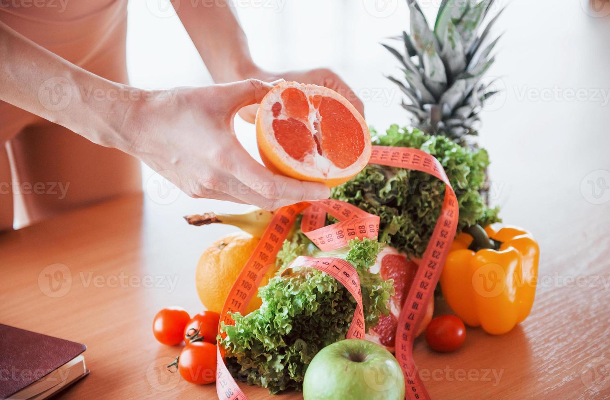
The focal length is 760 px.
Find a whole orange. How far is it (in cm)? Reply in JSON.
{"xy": [225, 270], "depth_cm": 70.5}
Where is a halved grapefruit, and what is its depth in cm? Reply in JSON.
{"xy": [312, 134], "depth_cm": 62.7}
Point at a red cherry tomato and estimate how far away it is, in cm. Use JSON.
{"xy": [198, 363], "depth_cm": 63.7}
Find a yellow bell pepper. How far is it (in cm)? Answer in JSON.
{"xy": [491, 276], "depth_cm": 71.7}
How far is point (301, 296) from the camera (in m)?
0.621
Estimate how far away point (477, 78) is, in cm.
94.0
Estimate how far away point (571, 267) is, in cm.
80.3
